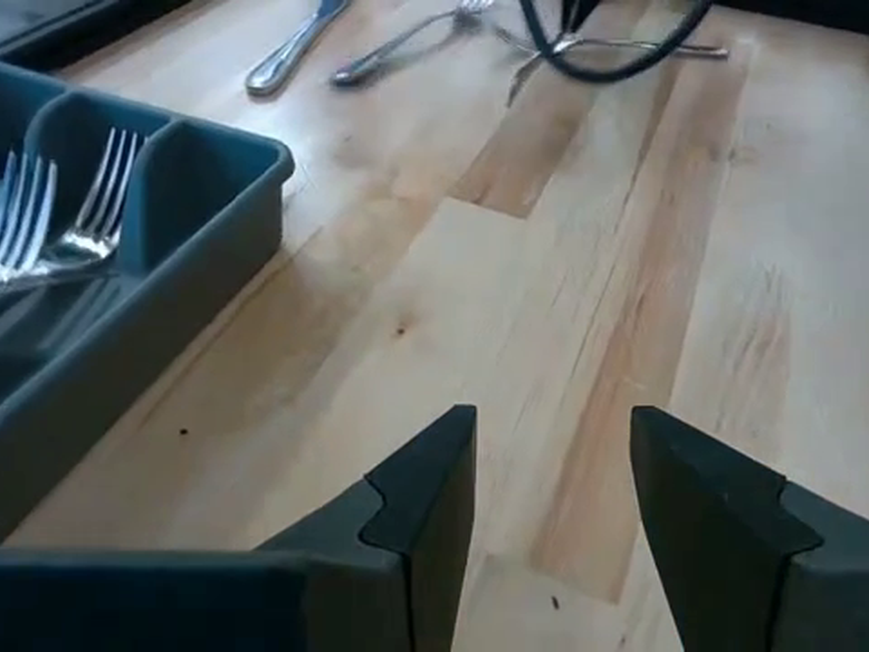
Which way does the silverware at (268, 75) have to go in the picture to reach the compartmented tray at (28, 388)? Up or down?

Down.

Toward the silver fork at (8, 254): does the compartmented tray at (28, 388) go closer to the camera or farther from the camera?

Farther.

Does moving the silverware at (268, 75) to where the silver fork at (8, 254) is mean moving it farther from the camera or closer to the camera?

Closer.

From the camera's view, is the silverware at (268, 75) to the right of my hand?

Nope.

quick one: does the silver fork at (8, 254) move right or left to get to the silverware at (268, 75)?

Right.

